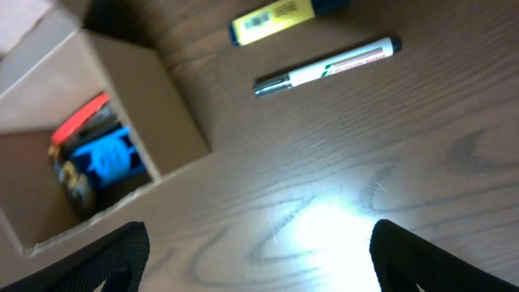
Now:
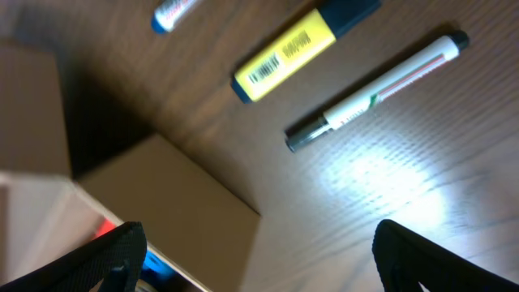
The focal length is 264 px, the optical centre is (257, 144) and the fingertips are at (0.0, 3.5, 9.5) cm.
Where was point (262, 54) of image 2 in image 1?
[258, 10]
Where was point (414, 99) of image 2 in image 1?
[358, 83]
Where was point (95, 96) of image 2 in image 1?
[119, 5]
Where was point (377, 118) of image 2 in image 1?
[328, 90]
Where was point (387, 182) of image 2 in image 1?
[320, 149]
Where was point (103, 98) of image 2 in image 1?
[125, 9]
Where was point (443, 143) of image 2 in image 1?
[370, 127]
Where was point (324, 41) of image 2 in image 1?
[306, 14]
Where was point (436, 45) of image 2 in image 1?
[380, 41]
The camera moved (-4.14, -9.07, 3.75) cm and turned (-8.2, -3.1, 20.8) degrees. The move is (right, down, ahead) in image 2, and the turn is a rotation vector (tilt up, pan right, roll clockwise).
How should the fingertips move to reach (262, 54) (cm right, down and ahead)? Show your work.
In image 1: (258, 10)
Lens distortion: small
Corrected for the turn = (258, 10) rotated by (8.2, 3.1, -20.8) degrees = (214, -33)
Shift in y = -33 - 54 = -87 px
Pixels from centre = -33 - 144 = -177 px
Depth = (focal length * move down - pixels from centre * move ahead) / shift = (264 * (-9.07) - (-177) * 3.75) / (-87) = (-2394.48 - (-663.75)) / (-87) = -1730.73 / (-87) = 19.9 cm
Right of the camera = (x - centre x) * depth / focal length = (262 - 257) * 19.9 / 264 = 0.4 cm
Down from the camera = (y - centre y) * depth / focal length = (54 - 144) * 19.9 / 264 = -6.8 cm
Offset = (right, down, depth) - fingertips = (0.4, -6.8, 19.9) - (0.0, 3.5, 9.5) = (0.4, -10.3, 10.4) cm
Is that point where the fingertips would close? no
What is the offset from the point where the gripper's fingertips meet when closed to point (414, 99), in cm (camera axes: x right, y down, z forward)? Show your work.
In image 1: (358, 83)
Lens distortion: small
Corrected for the turn = (358, 83) rotated by (8.2, 3.1, -20.8) degrees = (343, 3)
Shift in y = 3 - 99 = -96 px
Pixels from centre = 3 - 144 = -141 px
Depth = (focal length * move down - pixels from centre * move ahead) / shift = (264 * (-9.07) - (-141) * 3.75) / (-96) = (-2394.48 - (-528.75)) / (-96) = -1865.73 / (-96) = 19.4 cm
Right of the camera ~ 11.7 cm
Down from the camera ~ -3.4 cm
Offset = (right, down, depth) - fingertips = (11.7, -3.4, 19.4) - (0.0, 3.5, 9.5) = (11.7, -6.9, 9.9) cm
Is that point where the fingertips would close? no
